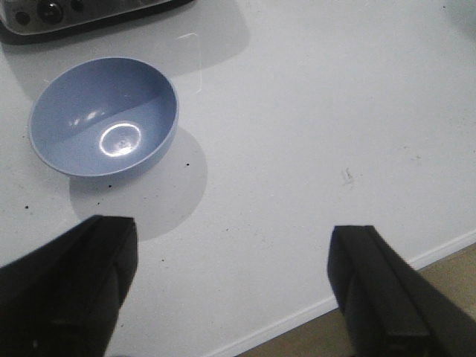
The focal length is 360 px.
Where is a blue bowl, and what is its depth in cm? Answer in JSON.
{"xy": [105, 117], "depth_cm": 39.3}
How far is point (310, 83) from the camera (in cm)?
42.1
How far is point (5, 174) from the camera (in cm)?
36.9
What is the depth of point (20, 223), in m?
0.344
